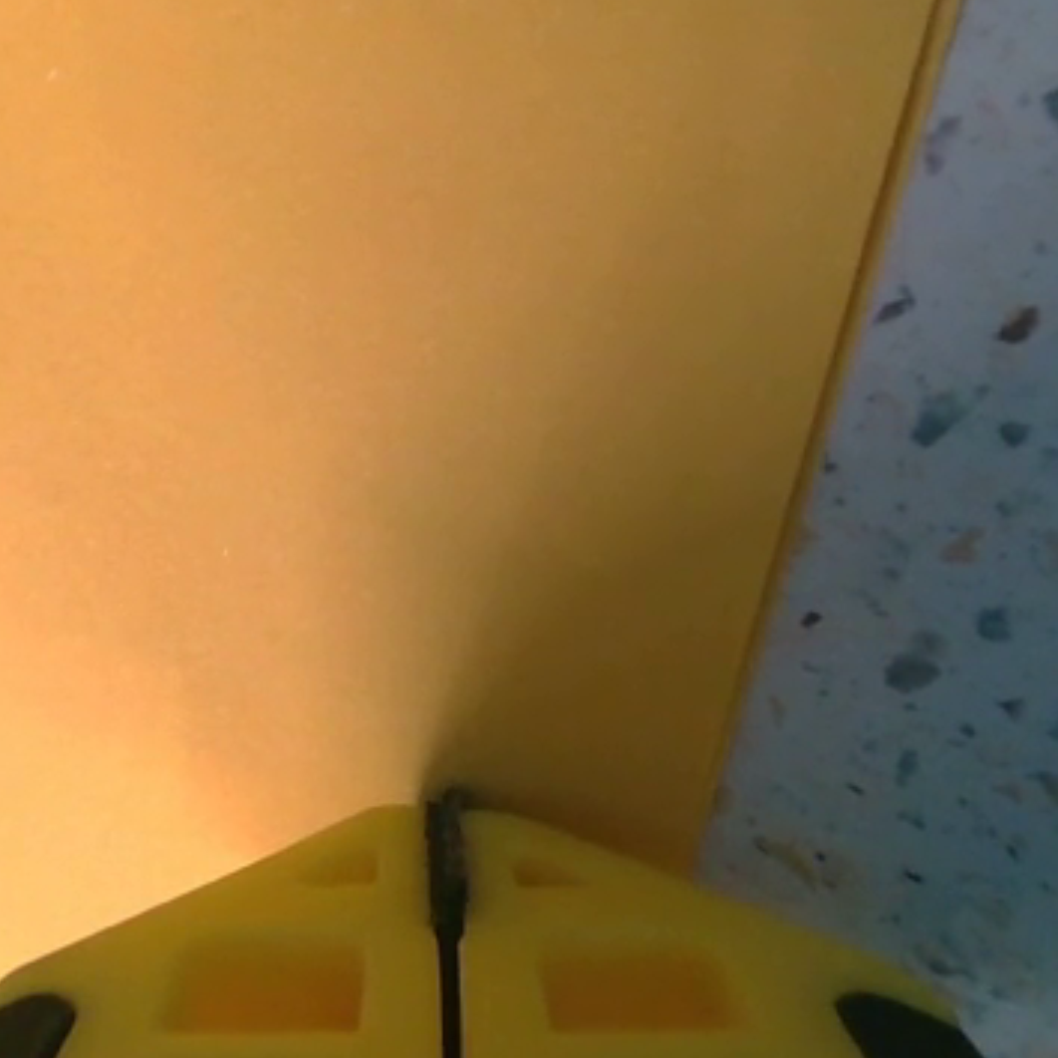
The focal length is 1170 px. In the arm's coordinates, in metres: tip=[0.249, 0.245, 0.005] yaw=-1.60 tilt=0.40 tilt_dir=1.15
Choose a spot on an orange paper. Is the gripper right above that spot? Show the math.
Orange paper: pixel (273, 171)
Spot straight below the gripper: (453, 868)
Error right in the image ≈ -0.013 m
Error up in the image ≈ 0.054 m
Image right, in the arm's axes = (cos(yaw), sin(yaw)) = (cos(-1.60), sin(-1.60)) = (-0.029, -1.000)
Image up, in the arm's axes = (-sin(yaw), cos(yaw)) = (1.000, -0.029)
Move = error right · image right + error up · image up = -0.013 · (-0.029, -1.000) + 0.054 · (1.000, -0.029) = (0.054, 0.011) m
Target = tip + move = (0.249, 0.245) + (0.054, 0.011) = (0.303, 0.256) m
Distance to move = √(0.054² + 0.011²) = 0.055 m
Lined up (within 0.02 m)? 0.055 ≥ 0.02, so no
